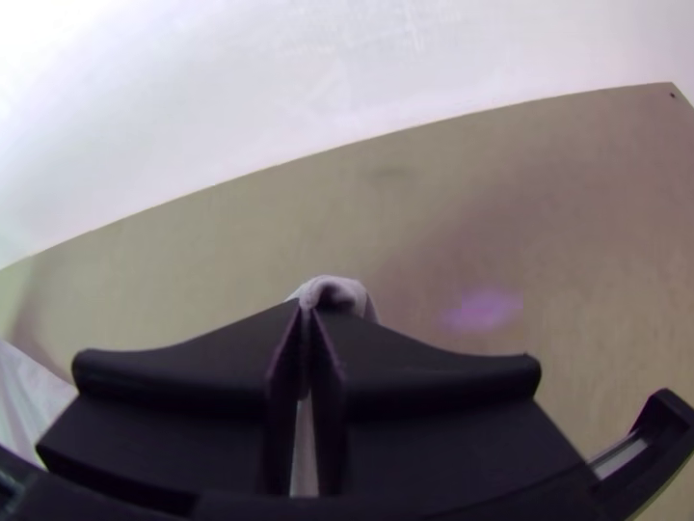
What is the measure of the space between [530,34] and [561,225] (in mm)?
160

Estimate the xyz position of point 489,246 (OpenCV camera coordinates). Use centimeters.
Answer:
(8.0, -0.6, 17.5)

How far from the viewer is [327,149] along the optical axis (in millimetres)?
268

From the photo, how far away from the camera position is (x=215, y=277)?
8.95 inches

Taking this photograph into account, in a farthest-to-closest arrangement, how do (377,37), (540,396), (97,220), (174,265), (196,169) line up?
(97,220)
(196,169)
(174,265)
(377,37)
(540,396)

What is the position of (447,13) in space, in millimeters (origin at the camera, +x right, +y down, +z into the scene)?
(79, -171, 179)

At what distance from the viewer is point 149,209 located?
11.56 inches

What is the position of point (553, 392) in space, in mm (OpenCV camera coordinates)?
(104, 68, 132)

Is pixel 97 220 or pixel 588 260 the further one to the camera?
pixel 97 220

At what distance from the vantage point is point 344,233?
20.9 cm

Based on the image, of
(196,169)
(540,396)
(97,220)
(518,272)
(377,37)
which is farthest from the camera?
(97,220)

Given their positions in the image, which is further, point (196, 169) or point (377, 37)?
point (196, 169)

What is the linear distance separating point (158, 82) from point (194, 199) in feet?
0.365

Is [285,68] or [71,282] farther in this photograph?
[71,282]

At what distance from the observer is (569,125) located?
0.604 ft

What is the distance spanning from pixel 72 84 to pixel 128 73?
6.4 cm

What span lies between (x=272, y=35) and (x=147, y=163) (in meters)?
0.185

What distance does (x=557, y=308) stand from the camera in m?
0.148

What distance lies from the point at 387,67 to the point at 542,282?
0.608ft

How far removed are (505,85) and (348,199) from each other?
0.171 metres

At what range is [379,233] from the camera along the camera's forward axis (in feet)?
0.659

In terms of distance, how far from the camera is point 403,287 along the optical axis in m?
0.182

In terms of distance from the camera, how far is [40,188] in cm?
28.1
